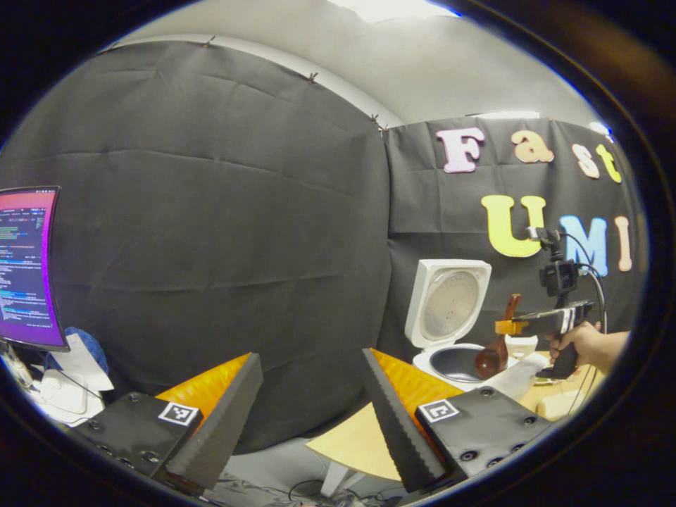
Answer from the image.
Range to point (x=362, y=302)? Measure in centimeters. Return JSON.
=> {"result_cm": 110.5}
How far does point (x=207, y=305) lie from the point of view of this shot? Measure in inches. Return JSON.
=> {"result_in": 20.8}
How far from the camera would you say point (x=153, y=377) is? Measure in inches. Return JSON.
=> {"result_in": 14.7}
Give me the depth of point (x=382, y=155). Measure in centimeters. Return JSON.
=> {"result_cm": 130.8}
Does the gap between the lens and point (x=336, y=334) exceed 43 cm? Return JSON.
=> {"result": true}
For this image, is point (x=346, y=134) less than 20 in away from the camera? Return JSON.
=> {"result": false}
